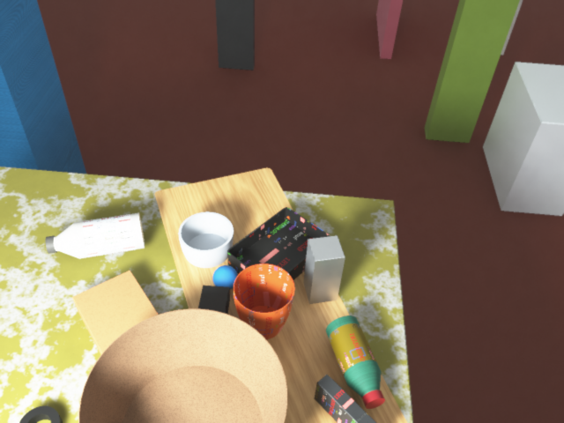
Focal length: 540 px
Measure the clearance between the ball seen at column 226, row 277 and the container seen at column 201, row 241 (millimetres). 21 mm
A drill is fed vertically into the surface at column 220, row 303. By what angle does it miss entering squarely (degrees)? 0 degrees
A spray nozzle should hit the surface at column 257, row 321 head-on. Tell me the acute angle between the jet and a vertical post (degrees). 86 degrees
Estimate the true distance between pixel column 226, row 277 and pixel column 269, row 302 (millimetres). 83 mm
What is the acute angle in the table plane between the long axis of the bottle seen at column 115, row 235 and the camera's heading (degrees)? 73 degrees
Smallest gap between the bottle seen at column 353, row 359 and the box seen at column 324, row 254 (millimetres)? 65 mm
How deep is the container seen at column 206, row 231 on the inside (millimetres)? 48 mm
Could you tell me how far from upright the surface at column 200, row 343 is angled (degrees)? 18 degrees
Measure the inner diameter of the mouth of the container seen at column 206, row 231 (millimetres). 89 mm
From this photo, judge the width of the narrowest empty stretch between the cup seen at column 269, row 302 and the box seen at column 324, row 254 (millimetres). 40 mm
